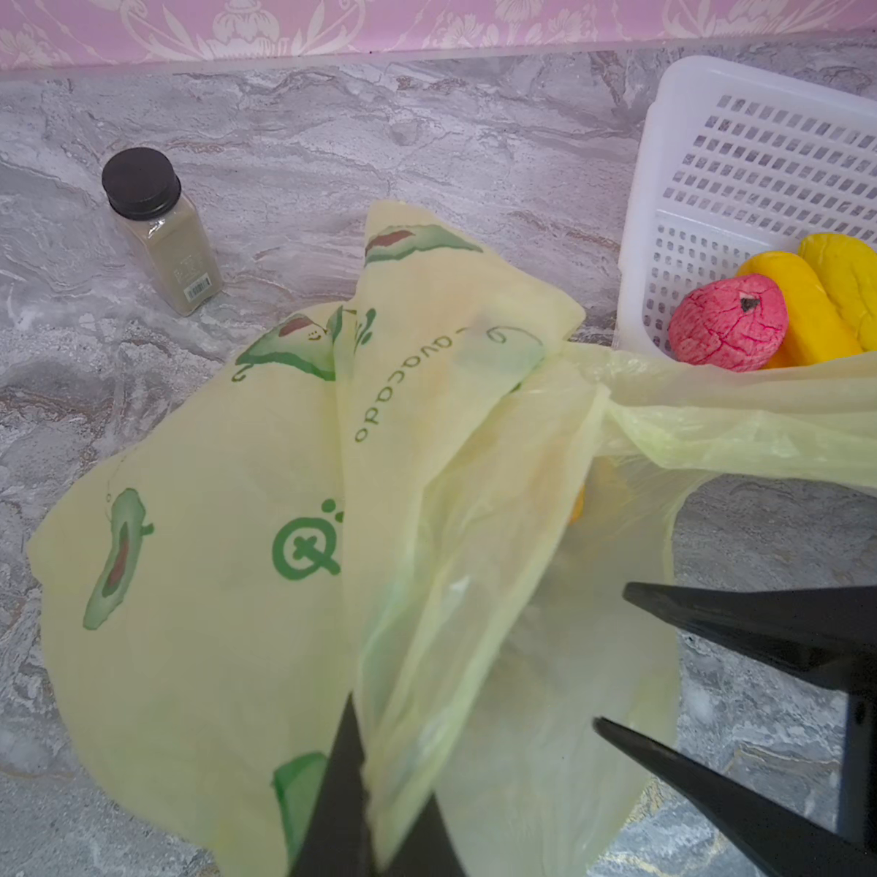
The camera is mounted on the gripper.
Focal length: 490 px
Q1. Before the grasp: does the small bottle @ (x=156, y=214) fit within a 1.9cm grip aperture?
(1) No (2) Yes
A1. (1)

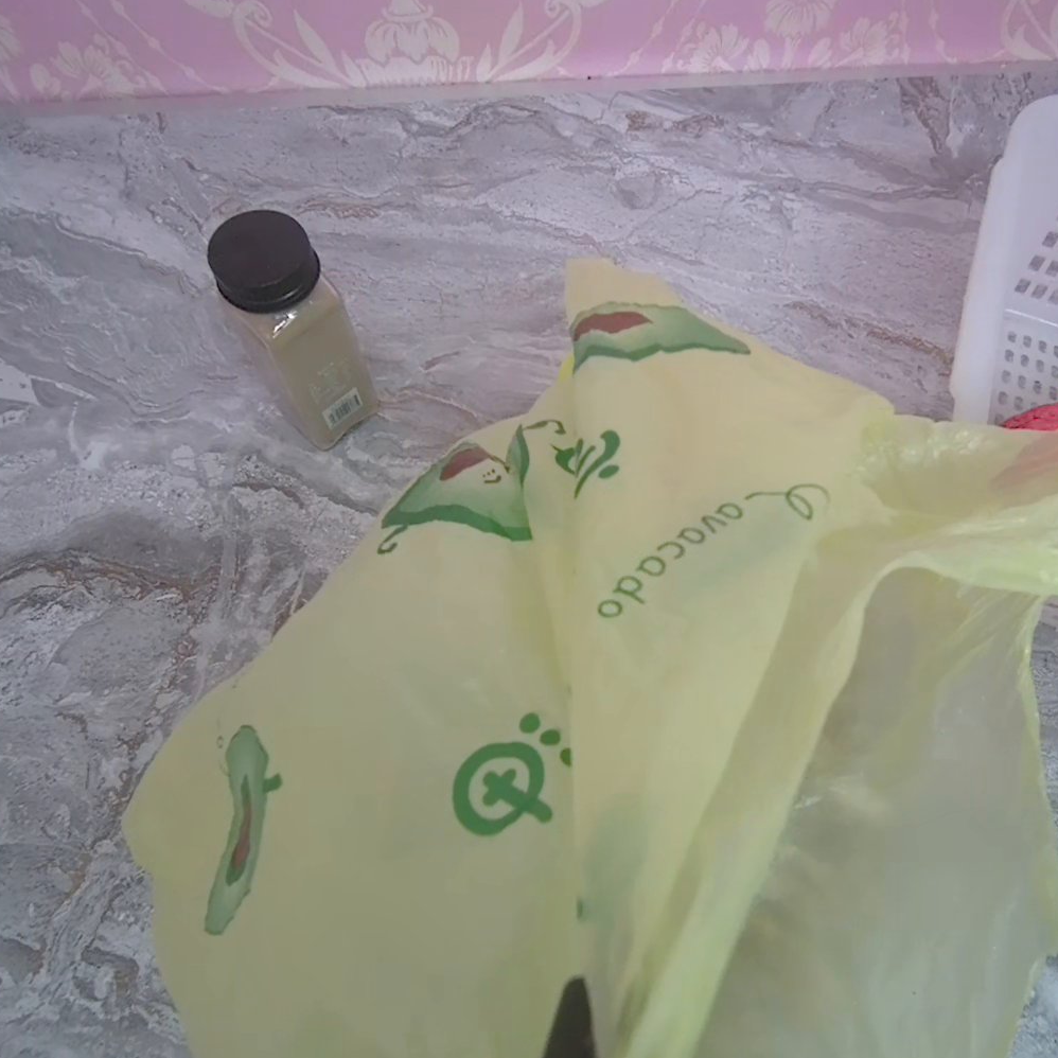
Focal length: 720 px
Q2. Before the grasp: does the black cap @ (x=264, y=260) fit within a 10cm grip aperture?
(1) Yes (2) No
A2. (1)

